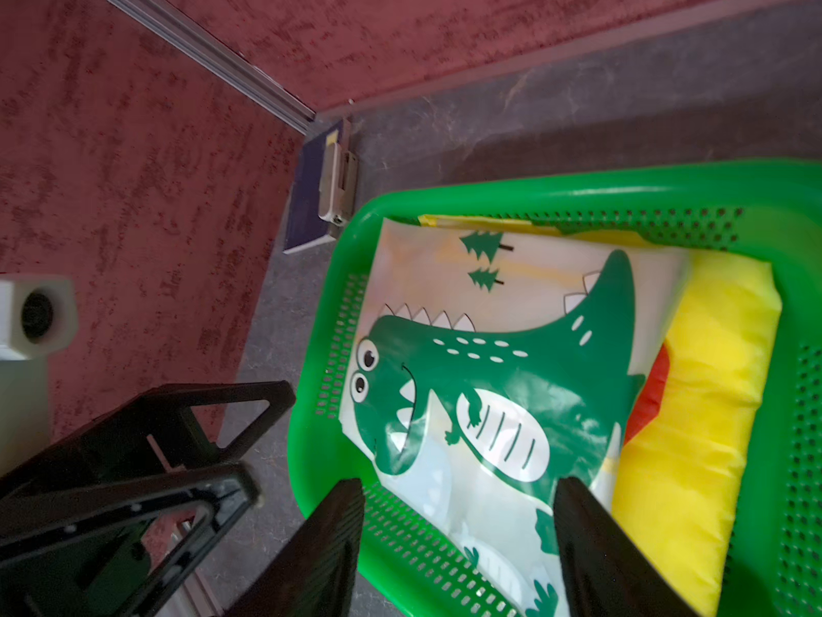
Question: How much approach distance remains between the fingertips and the raincoat at x=500, y=374?
Answer: 122 millimeters.

Question: Should you shift left or right to be lined up with the raincoat at x=500, y=374?
Answer: Right.

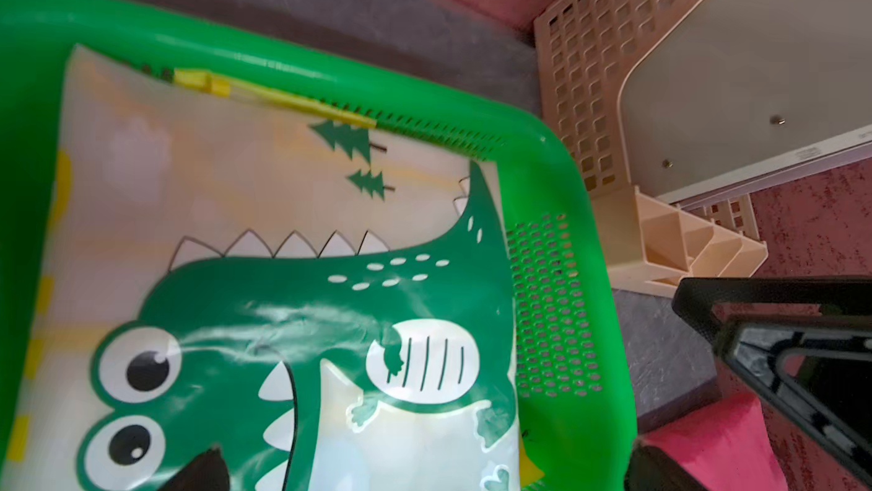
Question: How much approach distance remains between the fingertips and the raincoat at x=288, y=315?
Answer: 87 millimeters.

Question: Should you shift left or right to be lined up with the raincoat at x=288, y=315?
Answer: Left.

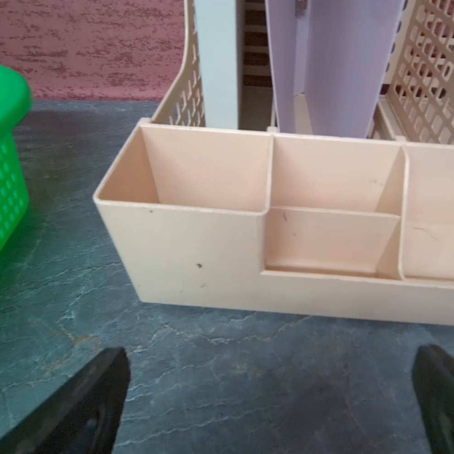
Question: How much approach distance remains between the fingertips and the beige file organizer at x=355, y=301?
Answer: 77 millimeters.

Question: Should you shift left or right to be lined up with the beige file organizer at x=355, y=301?
Answer: Right.

